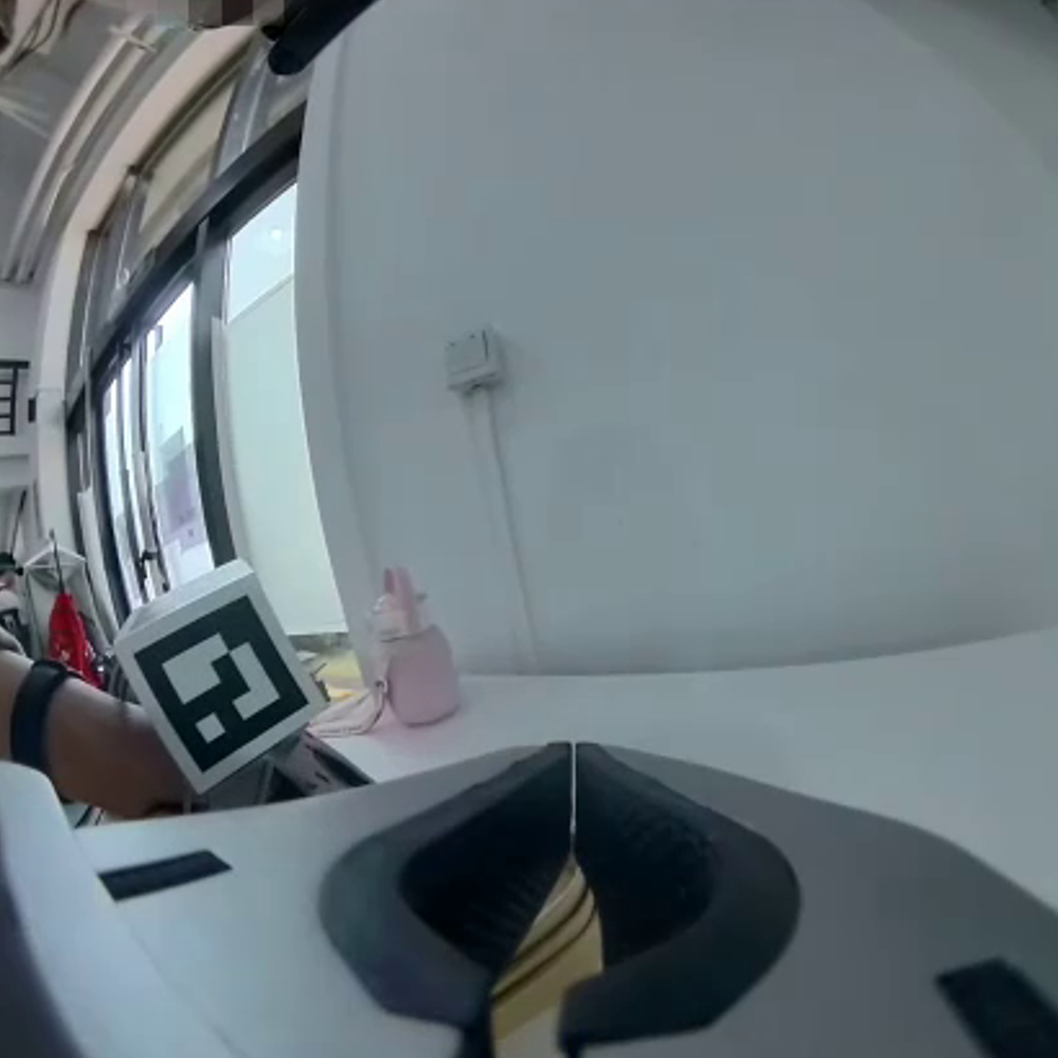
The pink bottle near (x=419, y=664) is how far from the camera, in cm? 45.4
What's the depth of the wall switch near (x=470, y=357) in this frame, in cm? 54.8
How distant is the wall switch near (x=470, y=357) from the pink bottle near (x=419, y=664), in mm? 447
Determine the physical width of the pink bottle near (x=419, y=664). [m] 0.080
